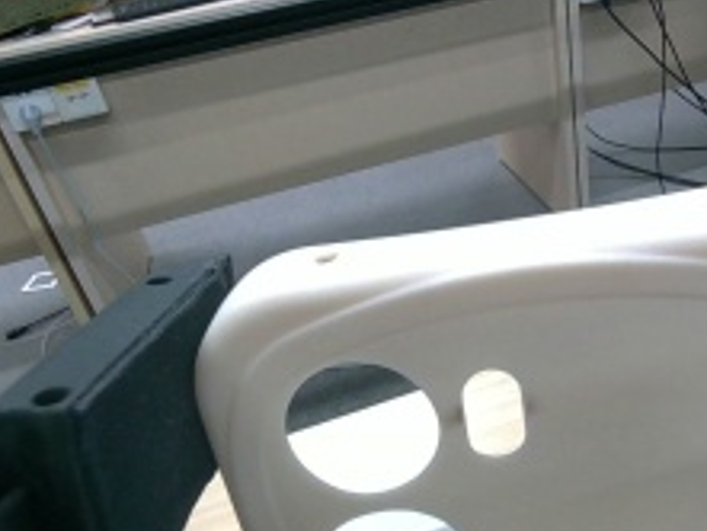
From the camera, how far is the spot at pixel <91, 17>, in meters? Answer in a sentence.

The z-distance from the camera to the spot at pixel <91, 17> is 1.483 meters.

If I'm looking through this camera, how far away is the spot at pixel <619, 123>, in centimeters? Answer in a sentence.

Measured from the camera, the spot at pixel <619, 123> is 224.7 centimeters away.

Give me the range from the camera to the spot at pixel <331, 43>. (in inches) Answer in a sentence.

The range from the camera to the spot at pixel <331, 43> is 58.9 inches.

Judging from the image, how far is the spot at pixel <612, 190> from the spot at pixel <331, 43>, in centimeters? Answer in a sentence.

A string stretched from the spot at pixel <612, 190> to the spot at pixel <331, 43> would measure 92.0 centimeters.

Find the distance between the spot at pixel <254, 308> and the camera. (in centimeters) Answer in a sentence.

From the lens, the spot at pixel <254, 308> is about 7.9 centimeters away.

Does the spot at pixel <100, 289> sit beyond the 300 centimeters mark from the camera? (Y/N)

N.

